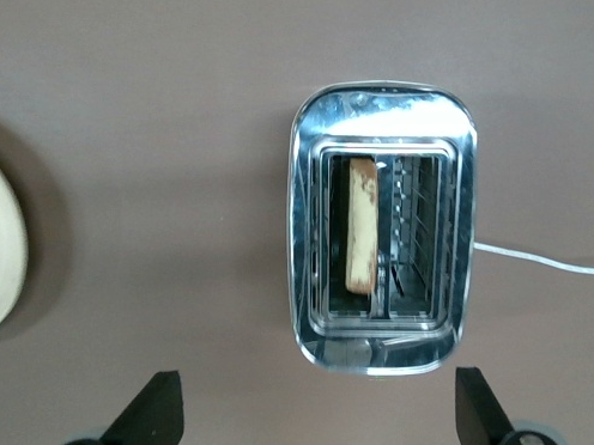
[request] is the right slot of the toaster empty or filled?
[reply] The right slot is empty.
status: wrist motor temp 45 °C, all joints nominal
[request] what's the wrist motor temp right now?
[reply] The wrist motor is at 45 °C.
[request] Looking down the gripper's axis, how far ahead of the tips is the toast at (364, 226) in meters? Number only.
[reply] 0.203
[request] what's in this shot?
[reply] A shiny metal toaster with a piece of bread in its left slot sits on a brownish-grey surface, with a white cord to the right, part of a pale round object at the left edge and two black gripper fingers at the bottom.
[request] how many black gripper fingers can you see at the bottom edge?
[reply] Two black gripper fingers are visible.
